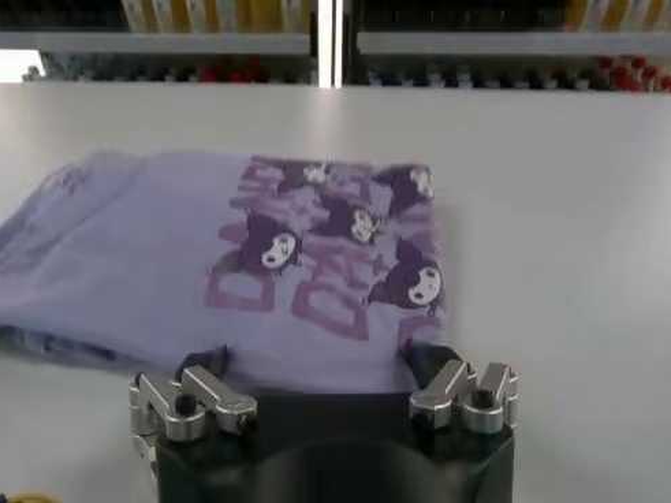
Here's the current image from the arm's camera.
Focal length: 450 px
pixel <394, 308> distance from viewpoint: 235 millimetres
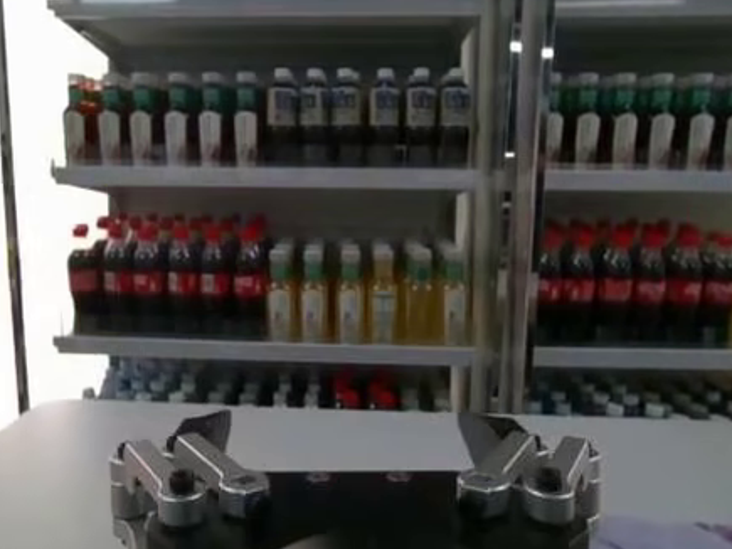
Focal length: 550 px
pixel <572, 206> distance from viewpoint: 1469 millimetres
